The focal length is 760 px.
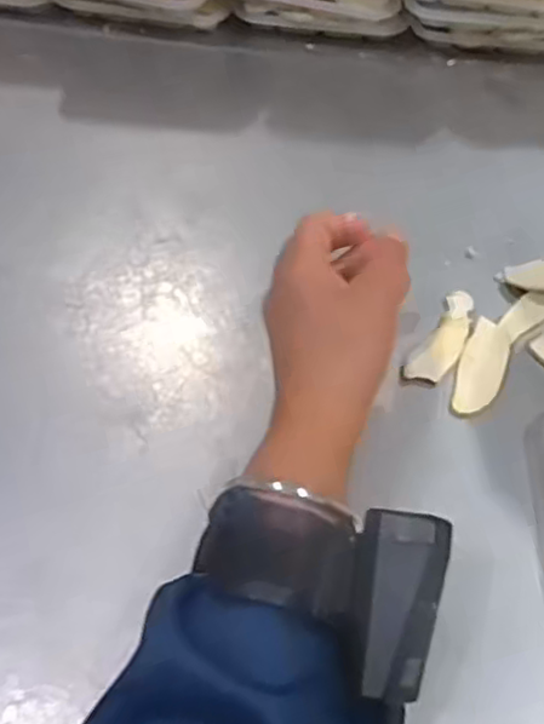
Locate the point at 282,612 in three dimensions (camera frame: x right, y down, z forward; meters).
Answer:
(0.006, 0.095, 0.309)

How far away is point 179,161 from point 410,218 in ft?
0.544

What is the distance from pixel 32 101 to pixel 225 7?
15.9cm

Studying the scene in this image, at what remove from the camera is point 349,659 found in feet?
0.992

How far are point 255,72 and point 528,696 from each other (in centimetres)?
44.3

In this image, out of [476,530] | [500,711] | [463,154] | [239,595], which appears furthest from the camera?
[463,154]

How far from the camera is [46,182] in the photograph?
531 mm

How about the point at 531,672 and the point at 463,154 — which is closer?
the point at 531,672

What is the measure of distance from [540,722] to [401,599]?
0.104m

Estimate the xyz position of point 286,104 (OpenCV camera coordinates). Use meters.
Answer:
(0.011, -0.186, 0.540)

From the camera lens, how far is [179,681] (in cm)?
28.4

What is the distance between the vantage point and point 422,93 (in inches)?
21.41

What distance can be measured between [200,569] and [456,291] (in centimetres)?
22.1

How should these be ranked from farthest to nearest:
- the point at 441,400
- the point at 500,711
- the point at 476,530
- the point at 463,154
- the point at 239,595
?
the point at 463,154, the point at 441,400, the point at 476,530, the point at 500,711, the point at 239,595

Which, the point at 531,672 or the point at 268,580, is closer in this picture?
the point at 268,580

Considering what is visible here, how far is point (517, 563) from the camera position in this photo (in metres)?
0.367

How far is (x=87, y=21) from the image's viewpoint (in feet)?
1.950

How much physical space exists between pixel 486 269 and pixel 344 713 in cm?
26.8

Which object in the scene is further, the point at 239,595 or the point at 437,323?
the point at 437,323

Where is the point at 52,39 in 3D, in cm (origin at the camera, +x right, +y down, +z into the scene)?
(-16.5, -24.6, 58.6)

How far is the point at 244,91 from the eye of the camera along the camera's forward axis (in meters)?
0.551

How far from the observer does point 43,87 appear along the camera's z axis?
22.23 inches

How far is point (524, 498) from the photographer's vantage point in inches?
15.06
